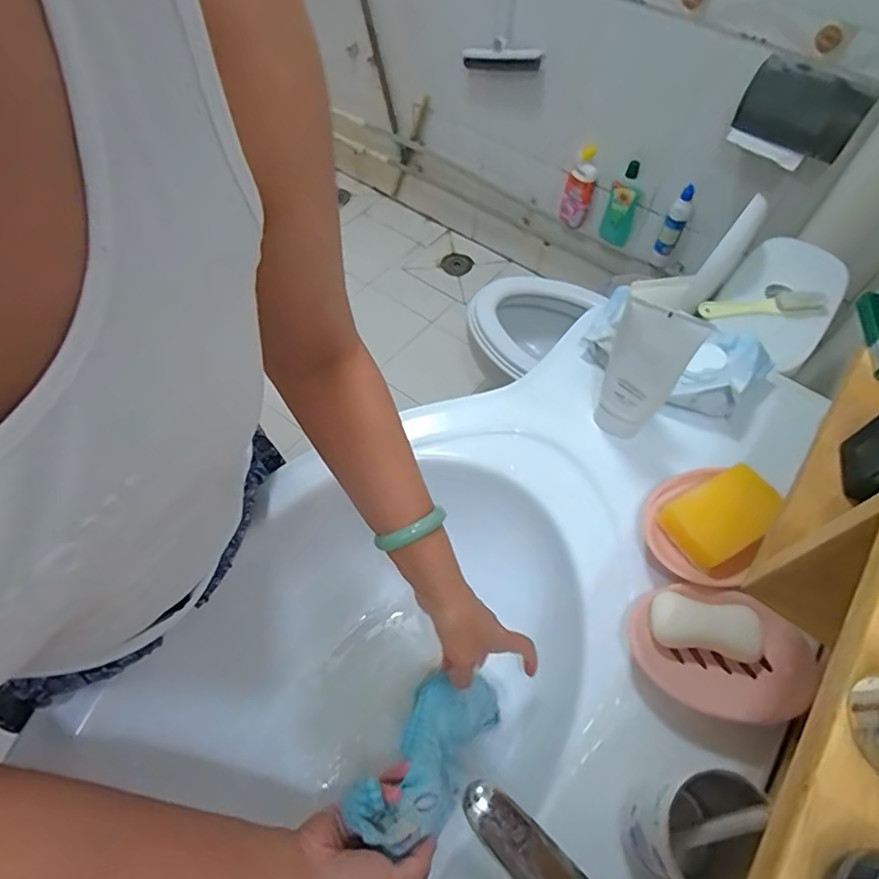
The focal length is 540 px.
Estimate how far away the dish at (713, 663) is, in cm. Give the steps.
Edges: (630, 608), (813, 700)
Actual span ≈ 17.8 cm
Span in the image = √((813 - 630)² + (700 - 608)²) = 205 px
Depth = focal length × actual span / span in the image = 540 × 17.8 / 205 = 46.9 cm
